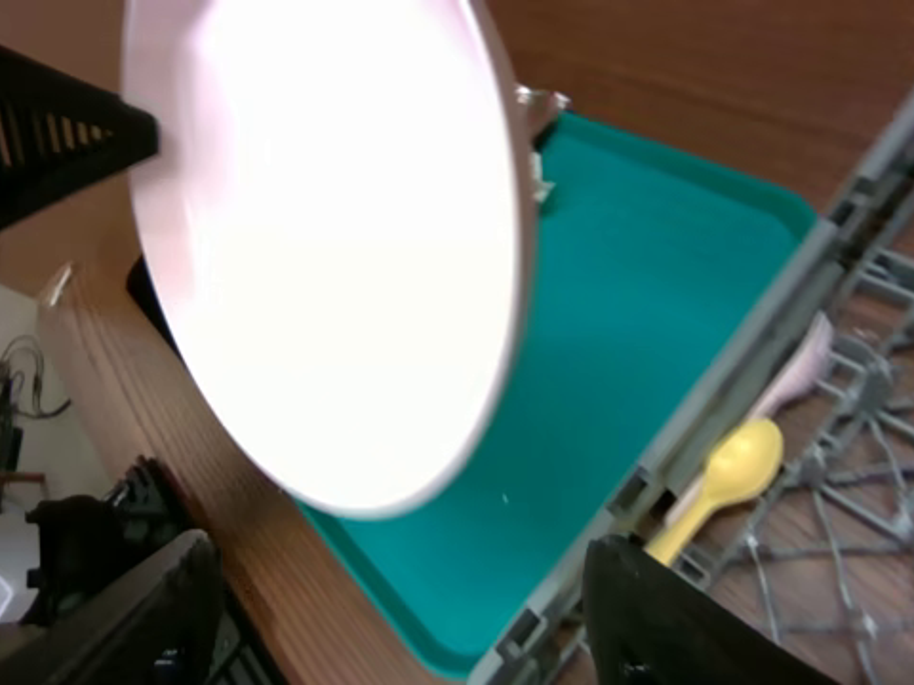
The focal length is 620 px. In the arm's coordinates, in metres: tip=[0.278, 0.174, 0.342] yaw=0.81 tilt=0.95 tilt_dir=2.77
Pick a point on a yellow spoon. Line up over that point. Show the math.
Yellow spoon: at (745, 457)
Spot straight below the gripper: (672, 606)
Gap right in the image ≈ 0.055 m
Gap up in the image ≈ 0.074 m
Image right, in the arm's axes = (cos(yaw), sin(yaw)) = (cos(0.81), sin(0.81)) = (0.689, 0.724)
Image up, in the arm's axes = (-sin(yaw), cos(yaw)) = (-0.724, 0.689)
Move = gap right × image right + gap up × image up = 0.055 × (0.689, 0.724) + 0.074 × (-0.724, 0.689) = (-0.016, 0.091) m
Goal = tip + move = (0.278, 0.174) + (-0.016, 0.091) = (0.262, 0.265) m
Distance to move = √((-0.016)² + 0.091²) = 0.092 m
Lined up before the move (within 0.02 m)? 0.092 ≥ 0.02, so no
